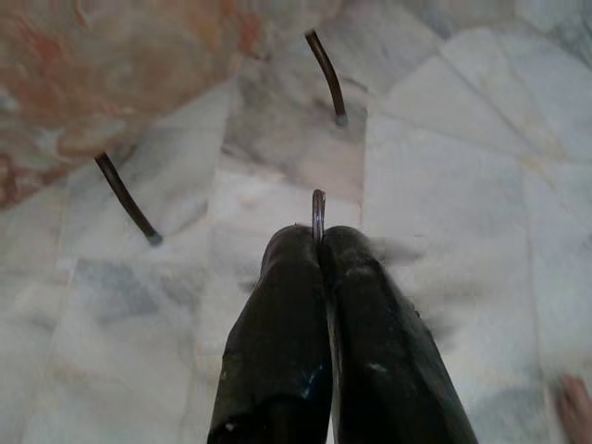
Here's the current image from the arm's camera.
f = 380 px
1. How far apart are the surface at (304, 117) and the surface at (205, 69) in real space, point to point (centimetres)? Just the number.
34.0
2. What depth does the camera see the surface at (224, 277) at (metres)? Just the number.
0.731
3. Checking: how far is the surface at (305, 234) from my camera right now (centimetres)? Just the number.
8.7
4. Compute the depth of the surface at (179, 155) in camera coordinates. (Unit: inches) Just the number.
33.0
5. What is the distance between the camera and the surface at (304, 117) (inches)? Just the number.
33.7
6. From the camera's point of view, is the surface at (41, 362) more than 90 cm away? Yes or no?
No.
